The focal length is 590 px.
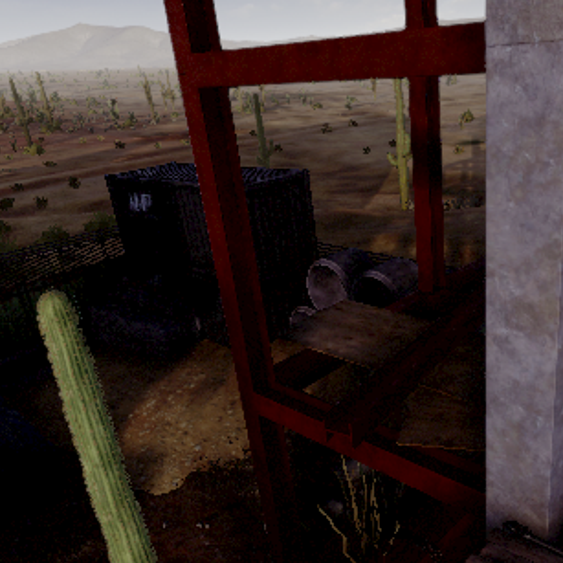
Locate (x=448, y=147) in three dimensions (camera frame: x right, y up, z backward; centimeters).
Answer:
(2084, 1640, -7083)

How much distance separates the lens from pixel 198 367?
652 inches

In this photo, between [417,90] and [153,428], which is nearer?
[417,90]

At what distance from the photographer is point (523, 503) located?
184 inches

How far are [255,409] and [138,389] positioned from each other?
8867 millimetres

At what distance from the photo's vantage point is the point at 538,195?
3801mm

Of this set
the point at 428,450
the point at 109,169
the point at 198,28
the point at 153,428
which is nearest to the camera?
the point at 428,450

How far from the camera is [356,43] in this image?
4.78m

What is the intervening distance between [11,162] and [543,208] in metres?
93.0

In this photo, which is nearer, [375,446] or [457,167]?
[375,446]

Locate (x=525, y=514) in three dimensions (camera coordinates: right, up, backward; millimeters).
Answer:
(2128, -2039, -4698)

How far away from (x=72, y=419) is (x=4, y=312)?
16.0 m

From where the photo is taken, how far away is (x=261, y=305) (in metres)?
7.62

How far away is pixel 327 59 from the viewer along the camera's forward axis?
5.07 meters

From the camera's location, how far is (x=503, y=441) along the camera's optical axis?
4.65 m

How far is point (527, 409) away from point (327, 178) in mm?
55741

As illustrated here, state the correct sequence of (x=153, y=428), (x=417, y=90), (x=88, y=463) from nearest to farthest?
(x=88, y=463)
(x=417, y=90)
(x=153, y=428)

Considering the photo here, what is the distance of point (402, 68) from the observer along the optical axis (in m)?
4.51

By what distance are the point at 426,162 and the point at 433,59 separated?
17.2 feet

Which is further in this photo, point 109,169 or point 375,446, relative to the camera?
point 109,169

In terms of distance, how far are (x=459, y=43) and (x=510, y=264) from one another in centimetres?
161

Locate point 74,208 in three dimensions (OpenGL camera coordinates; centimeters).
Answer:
(-1752, 622, -5704)

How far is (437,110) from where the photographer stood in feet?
30.6
